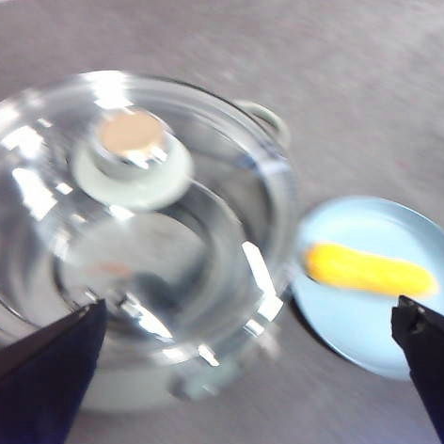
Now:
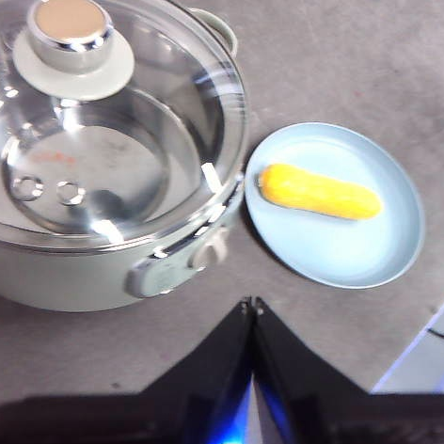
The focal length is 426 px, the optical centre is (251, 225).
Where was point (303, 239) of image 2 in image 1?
[353, 322]
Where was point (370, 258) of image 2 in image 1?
hidden
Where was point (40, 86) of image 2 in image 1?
[99, 197]
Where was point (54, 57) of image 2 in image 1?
[114, 171]
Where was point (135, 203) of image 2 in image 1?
[179, 290]
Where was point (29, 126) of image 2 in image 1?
[80, 217]
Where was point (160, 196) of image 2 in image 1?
[204, 279]
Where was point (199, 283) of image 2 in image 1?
[246, 375]
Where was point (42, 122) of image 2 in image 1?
[93, 211]
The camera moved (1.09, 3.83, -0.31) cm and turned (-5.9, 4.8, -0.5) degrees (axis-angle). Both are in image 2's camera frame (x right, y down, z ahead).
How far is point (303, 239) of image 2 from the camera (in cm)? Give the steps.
Match in image 1: (353, 322)
Lens distortion: small
With the camera's turn undone = (353, 322) rotated by (5.9, -4.8, 0.5) degrees = (314, 276)
Shift in y = 276 - 239 = 37 px
Pixels from centre = 276 - 225 = 51 px
Depth = (focal length * move down - pixels from centre * move ahead) / shift = (426 * 3.83 - 51 * (-0.31)) / 37 = (1631.58 - (-15.81)) / 37 = 1647.39 / 37 = 44.5 cm
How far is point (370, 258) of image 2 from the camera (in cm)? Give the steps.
Match in image 1: hidden, so can't triangulate
Depth ~ 45.2 cm
